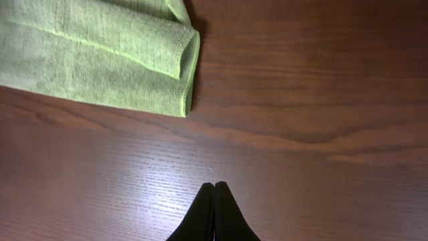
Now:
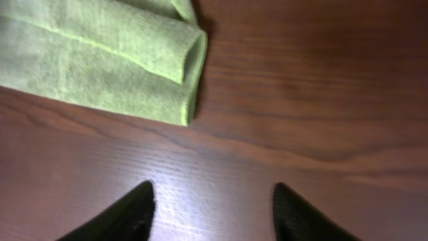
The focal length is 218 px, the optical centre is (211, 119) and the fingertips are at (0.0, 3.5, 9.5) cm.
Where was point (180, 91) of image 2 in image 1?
[178, 86]
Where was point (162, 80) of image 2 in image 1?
[161, 76]
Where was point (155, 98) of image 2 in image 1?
[156, 93]
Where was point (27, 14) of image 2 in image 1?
[32, 19]
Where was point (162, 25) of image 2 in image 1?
[160, 27]
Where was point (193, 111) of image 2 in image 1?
[190, 104]
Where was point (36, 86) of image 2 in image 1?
[44, 86]
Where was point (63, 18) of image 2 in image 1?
[67, 22]
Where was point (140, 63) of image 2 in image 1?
[141, 61]
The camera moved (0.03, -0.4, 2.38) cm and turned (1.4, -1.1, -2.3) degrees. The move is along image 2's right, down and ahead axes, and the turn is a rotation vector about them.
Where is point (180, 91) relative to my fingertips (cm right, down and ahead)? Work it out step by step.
Match in image 1: (178, 86)
Lens distortion: small
Without the rotation = (178, 86) rotated by (-1.4, 1.1, 2.3) degrees = (184, 90)
Shift in x = 184 - 180 = 4 px, too small to triangulate
Depth by eye: about 19.7 cm
Right of the camera = (x - centre x) * depth / focal length = (180 - 211) * 19.7 / 218 = -2.8 cm
Down from the camera = (y - centre y) * depth / focal length = (91 - 119) * 19.7 / 218 = -2.5 cm
Offset = (right, down, depth) - fingertips = (-2.8, -2.5, 19.7) - (0.0, 3.5, 9.5) = (-2.8, -6.0, 10.2) cm
Would the fingertips close on that exact spot? no
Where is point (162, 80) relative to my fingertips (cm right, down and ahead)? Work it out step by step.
Match in image 1: (161, 76)
Lens distortion: small
Without the rotation = (161, 76) rotated by (-1.4, 1.1, 2.3) degrees = (167, 80)
Shift in x = 167 - 162 = 5 px, too small to triangulate
Depth by eye: about 20.4 cm
Right of the camera = (x - centre x) * depth / focal length = (162 - 211) * 20.4 / 218 = -4.6 cm
Down from the camera = (y - centre y) * depth / focal length = (80 - 119) * 20.4 / 218 = -3.6 cm
Offset = (right, down, depth) - fingertips = (-4.6, -3.6, 20.4) - (0.0, 3.5, 9.5) = (-4.6, -7.1, 10.9) cm
Would the fingertips close on that exact spot? no
